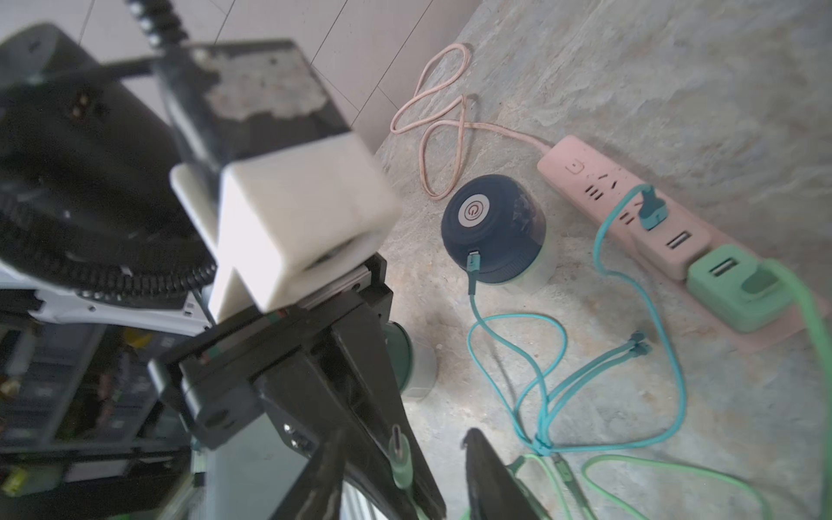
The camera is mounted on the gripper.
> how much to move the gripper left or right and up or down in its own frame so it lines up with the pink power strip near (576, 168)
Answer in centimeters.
right: 17.5 centimeters, up: 4.6 centimeters
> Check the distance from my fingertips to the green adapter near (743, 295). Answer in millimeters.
211 millimeters
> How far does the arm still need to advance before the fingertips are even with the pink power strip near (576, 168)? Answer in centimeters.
25.0 centimeters
